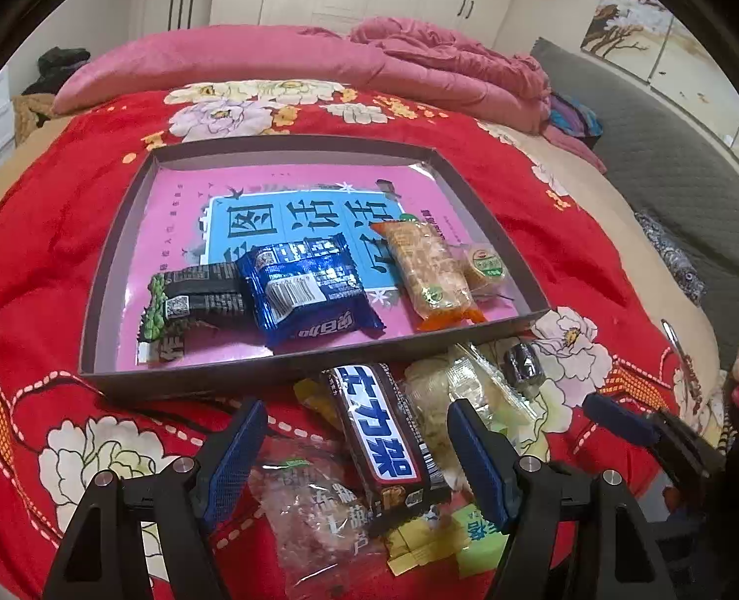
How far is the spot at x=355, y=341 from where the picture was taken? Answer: I'd say 7.0 inches.
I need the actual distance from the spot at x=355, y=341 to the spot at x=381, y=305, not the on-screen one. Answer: About 1.3 inches, straight-line.
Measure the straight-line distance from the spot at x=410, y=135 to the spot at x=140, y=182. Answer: approx 12.9 inches
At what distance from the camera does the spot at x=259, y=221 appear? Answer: Approximately 8.6 inches.
